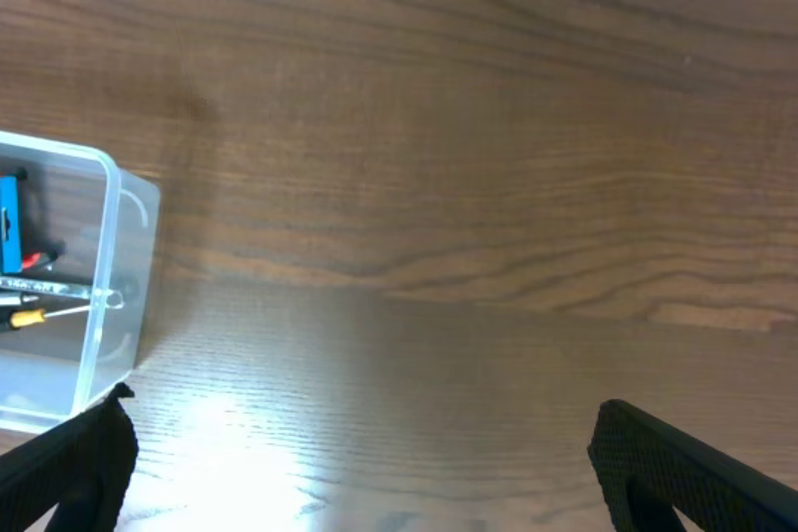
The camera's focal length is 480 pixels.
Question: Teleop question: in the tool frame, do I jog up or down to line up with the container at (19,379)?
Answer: You'd move down.

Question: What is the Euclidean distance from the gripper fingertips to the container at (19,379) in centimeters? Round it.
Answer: I estimate 42 centimetres.

